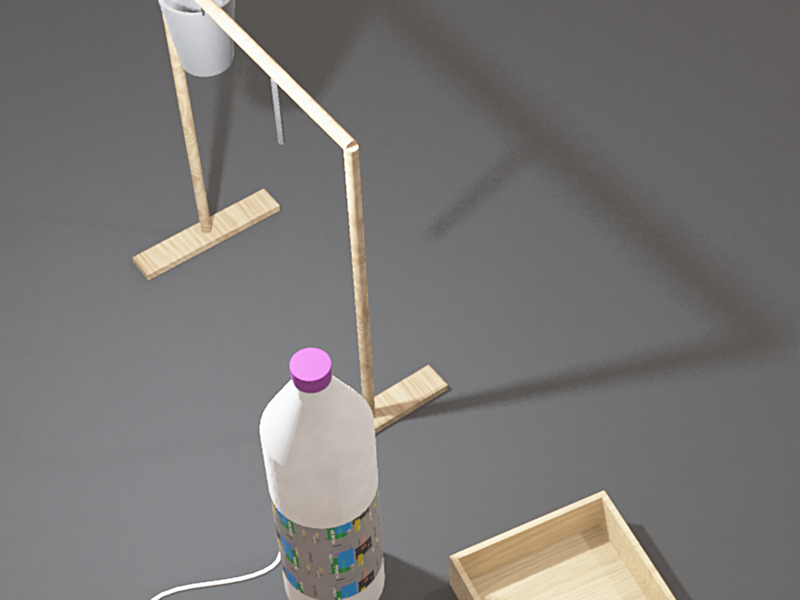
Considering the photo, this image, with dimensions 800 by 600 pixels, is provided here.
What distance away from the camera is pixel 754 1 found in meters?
1.924

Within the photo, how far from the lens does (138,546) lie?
4.839 feet

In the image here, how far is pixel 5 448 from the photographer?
1547 millimetres

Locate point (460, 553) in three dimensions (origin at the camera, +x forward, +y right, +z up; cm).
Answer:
(140.8, 5.2, -21.7)

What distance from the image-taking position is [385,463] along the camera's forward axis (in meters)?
1.525

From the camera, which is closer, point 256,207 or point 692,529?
point 692,529

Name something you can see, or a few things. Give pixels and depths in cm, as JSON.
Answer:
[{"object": "bottle", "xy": [324, 485], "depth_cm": 125.4}]

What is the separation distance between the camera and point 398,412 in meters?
1.548

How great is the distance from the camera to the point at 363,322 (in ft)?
4.696

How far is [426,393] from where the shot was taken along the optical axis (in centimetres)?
156.0

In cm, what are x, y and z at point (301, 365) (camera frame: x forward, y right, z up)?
(120.8, -7.2, -4.8)

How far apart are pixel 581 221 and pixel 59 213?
0.549 metres

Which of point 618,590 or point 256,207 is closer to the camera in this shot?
point 618,590

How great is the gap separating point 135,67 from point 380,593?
29.22 inches

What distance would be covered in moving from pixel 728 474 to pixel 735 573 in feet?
0.340

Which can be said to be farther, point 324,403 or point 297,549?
point 297,549

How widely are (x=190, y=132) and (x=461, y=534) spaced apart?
18.31 inches

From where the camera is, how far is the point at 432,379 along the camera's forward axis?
5.152 feet
